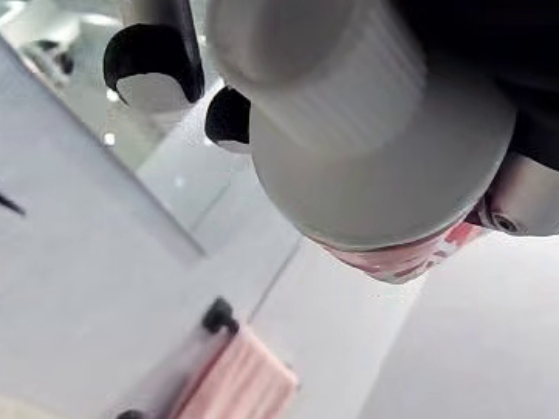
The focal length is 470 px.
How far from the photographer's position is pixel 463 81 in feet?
0.232

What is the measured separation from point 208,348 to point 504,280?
0.729 m

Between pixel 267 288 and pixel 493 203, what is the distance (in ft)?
2.570

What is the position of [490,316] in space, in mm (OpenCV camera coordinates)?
(494, 249, 1087)

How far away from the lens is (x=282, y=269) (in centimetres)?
87.8

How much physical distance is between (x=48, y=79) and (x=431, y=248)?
49.7cm

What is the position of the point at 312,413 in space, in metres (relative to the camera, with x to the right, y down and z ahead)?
(0.072, 0.447, 1.041)

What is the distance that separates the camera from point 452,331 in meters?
1.092

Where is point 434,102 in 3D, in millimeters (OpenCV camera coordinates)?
(25, -17, 72)

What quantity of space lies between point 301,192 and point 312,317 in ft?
3.016

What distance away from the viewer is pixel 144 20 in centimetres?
11.0

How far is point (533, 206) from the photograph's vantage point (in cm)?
9.1

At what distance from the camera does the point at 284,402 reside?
3.196 feet

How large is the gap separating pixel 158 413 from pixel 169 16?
0.799 m

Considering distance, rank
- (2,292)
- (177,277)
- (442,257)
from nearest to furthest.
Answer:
1. (442,257)
2. (2,292)
3. (177,277)

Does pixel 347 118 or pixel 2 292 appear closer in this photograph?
pixel 347 118

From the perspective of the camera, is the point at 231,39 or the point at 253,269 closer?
the point at 231,39

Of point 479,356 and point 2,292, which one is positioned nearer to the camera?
point 2,292

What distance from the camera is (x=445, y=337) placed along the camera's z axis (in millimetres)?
1089

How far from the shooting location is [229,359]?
800 mm

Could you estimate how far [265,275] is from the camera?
2.982 ft

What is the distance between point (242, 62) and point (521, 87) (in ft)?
0.134

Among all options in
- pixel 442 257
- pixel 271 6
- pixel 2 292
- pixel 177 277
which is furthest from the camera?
pixel 177 277
